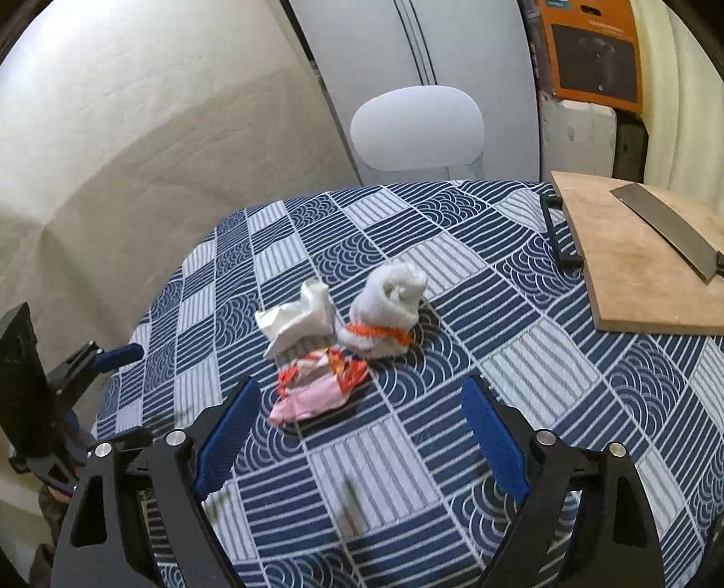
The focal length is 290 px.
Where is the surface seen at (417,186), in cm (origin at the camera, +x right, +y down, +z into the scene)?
(8.2, -15.7, 39.6)

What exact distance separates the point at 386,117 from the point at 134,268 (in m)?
0.759

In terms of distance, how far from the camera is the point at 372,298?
0.193 meters

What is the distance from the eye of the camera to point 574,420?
0.147m

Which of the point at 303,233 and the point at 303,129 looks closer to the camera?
the point at 303,233

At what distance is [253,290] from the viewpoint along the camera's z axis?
14.00 inches

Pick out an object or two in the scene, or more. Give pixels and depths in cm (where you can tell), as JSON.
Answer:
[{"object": "crumpled white tissue", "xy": [296, 321], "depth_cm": 23.9}, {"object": "white chair", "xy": [417, 128], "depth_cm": 72.3}, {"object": "cleaver", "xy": [665, 235]}, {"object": "wooden cutting board", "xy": [643, 262]}, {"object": "orange band", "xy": [379, 332]}]

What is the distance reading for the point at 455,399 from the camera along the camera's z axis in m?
0.192

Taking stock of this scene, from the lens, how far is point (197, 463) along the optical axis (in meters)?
0.062

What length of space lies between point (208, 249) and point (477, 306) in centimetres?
48.1

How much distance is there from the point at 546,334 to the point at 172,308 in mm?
510

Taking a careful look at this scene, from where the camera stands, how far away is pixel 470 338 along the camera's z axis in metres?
0.220

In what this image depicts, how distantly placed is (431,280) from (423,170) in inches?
27.60

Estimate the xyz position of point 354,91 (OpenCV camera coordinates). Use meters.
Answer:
(-0.033, -0.999, 1.160)

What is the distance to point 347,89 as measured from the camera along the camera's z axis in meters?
1.156

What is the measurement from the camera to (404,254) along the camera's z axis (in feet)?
1.018

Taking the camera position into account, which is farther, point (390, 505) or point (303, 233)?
point (303, 233)

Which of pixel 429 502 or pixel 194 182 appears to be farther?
pixel 194 182
